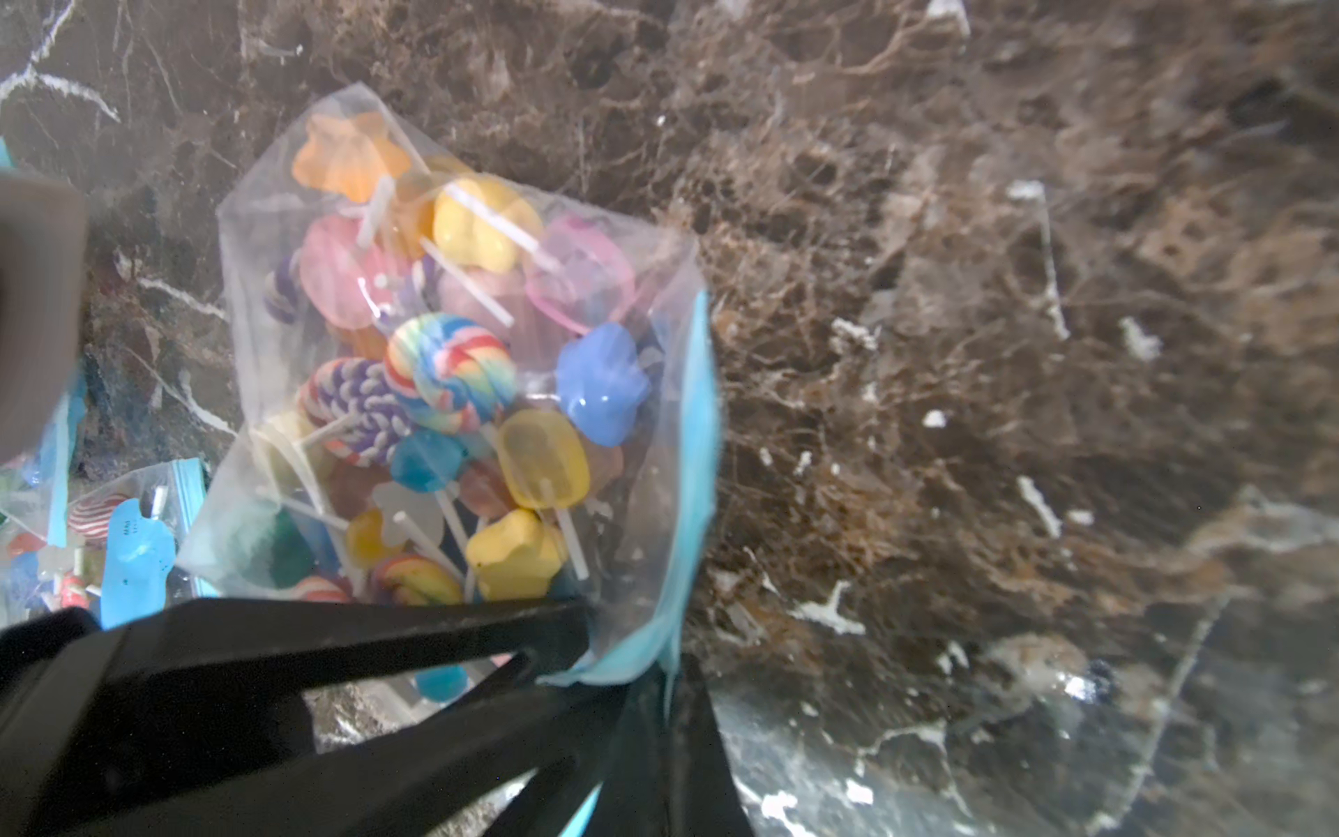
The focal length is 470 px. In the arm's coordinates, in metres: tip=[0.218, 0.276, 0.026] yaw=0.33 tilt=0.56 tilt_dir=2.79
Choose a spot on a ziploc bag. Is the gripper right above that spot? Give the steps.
Ziploc bag: pixel (114, 577)
Where the gripper would land: (698, 641)
Offset right in the picture: about -0.271 m
Offset up in the picture: about -0.031 m, after correcting for the viewing angle (in raw pixels, the point is above the landing spot)
Picture right, in the arm's axes = (cos(yaw), sin(yaw)) = (cos(0.33), sin(0.33)) = (0.946, 0.324)
Picture up, in the arm's axes = (-sin(yaw), cos(yaw)) = (-0.324, 0.946)
Move = offset right * picture right + offset up * picture up = -0.271 * (0.946, 0.324) + (-0.031) * (-0.324, 0.946) = (-0.246, -0.117) m
Goal = tip + move = (0.218, 0.276) + (-0.246, -0.117) = (-0.028, 0.159) m
Length of the move = sqrt((-0.246)^2 + (-0.117)^2) = 0.272 m
Lined up (within 0.02 m)? 0.272 >= 0.02, so no
